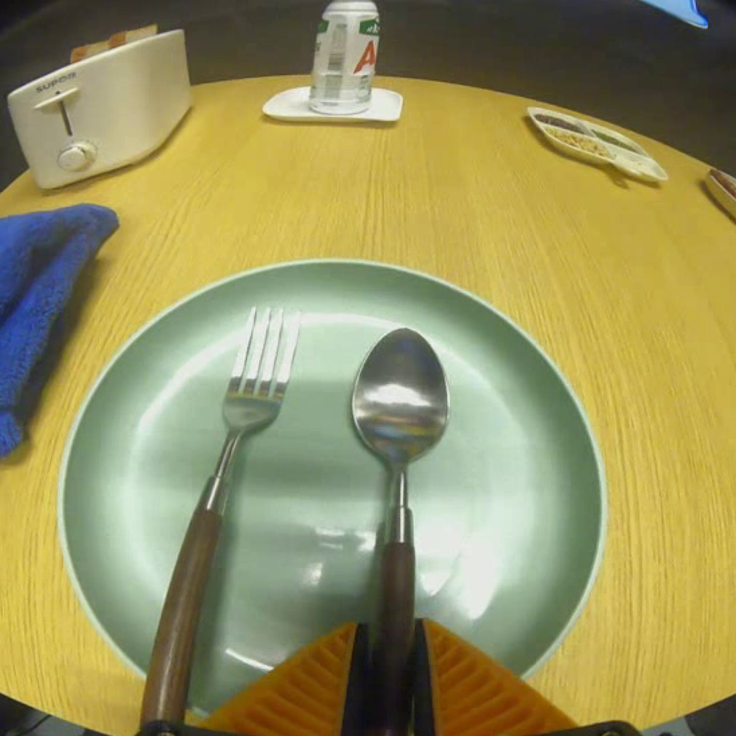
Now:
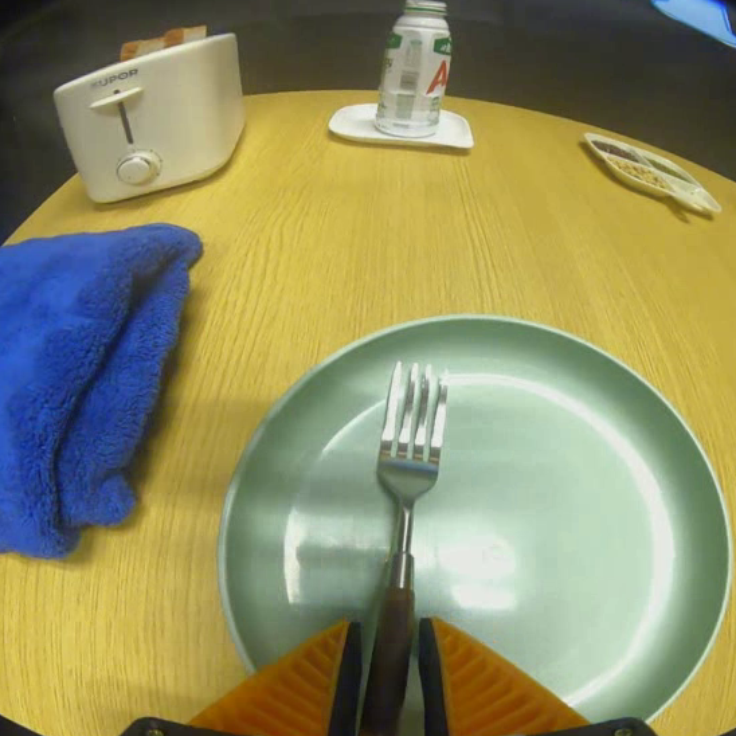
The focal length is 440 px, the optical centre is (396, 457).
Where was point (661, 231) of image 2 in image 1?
[595, 197]
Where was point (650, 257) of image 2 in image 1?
[572, 218]
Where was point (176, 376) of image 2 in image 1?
[71, 332]
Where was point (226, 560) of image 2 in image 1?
[66, 481]
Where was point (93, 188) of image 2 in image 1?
[39, 176]
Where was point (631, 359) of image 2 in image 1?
[521, 309]
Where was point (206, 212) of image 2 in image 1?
[131, 192]
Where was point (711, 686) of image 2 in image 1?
[610, 673]
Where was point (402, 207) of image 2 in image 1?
[309, 176]
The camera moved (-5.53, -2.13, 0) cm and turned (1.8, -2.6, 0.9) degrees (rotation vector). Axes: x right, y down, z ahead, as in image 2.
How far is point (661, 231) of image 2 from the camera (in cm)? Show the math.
Match in image 1: (595, 197)
Lens distortion: too large to triangulate
Depth by eye ~ 29.0 cm
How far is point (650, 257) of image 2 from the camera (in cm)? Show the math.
Match in image 1: (572, 218)
Lens distortion: too large to triangulate
Depth by eye ~ 26.5 cm
